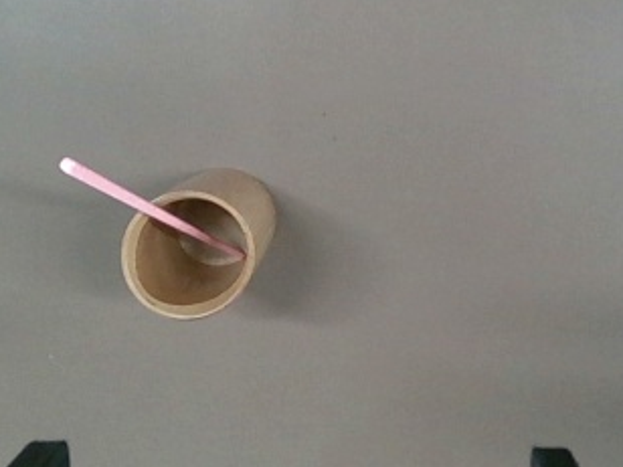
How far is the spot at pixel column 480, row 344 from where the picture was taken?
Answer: ~61.9 cm
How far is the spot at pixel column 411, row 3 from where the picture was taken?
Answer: ~56.7 cm
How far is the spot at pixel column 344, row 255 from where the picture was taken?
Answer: ~61.1 cm
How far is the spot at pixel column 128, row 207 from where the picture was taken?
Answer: ~61.6 cm
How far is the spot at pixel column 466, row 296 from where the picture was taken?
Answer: ~61.1 cm
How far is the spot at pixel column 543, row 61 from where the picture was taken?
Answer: ~56.9 cm
